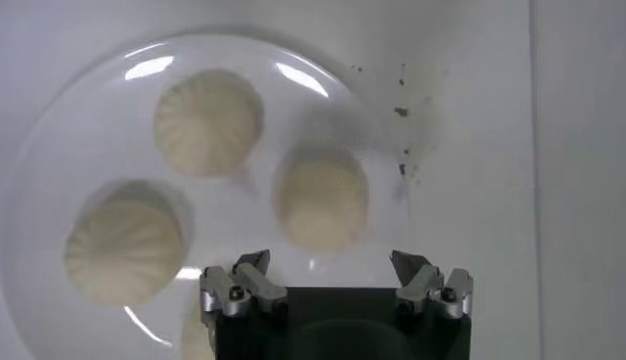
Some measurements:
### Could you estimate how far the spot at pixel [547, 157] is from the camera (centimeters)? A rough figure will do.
Looks like 31 centimeters.

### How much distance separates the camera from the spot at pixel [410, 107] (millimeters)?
Somewhere near 291 millimeters.

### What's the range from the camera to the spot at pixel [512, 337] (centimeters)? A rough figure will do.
31 centimeters, roughly.

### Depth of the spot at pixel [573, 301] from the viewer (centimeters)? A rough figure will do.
Depth: 31 centimeters.

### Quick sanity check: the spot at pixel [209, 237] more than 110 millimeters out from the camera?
yes

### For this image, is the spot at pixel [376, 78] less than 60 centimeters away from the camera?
yes

